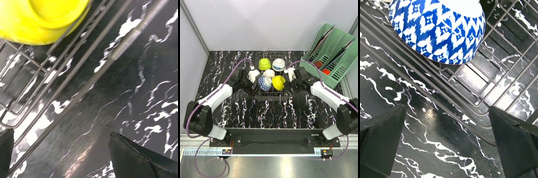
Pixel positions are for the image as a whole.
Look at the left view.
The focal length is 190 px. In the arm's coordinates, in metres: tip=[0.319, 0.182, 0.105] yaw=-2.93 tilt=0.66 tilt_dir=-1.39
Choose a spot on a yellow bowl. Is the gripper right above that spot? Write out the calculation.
Yellow bowl: pixel (20, 14)
Going straight down, the gripper lands at: (59, 111)
Error right in the picture: about -0.025 m
Error up in the picture: about 0.087 m
Picture right, in the arm's axes = (cos(yaw), sin(yaw)) = (cos(-2.93), sin(-2.93)) = (-0.978, -0.210)
Picture up, in the arm's axes = (-sin(yaw), cos(yaw)) = (0.210, -0.978)
Move = error right * picture right + error up * picture up = -0.025 * (-0.978, -0.210) + 0.087 * (0.210, -0.978) = (0.043, -0.080) m
New position = tip + move = (0.319, 0.182) + (0.043, -0.080) = (0.362, 0.102) m
Distance to move = sqrt(0.043^2 + (-0.080)^2) = 0.091 m
Lined up (within 0.02 m)? 0.091 >= 0.02, so no
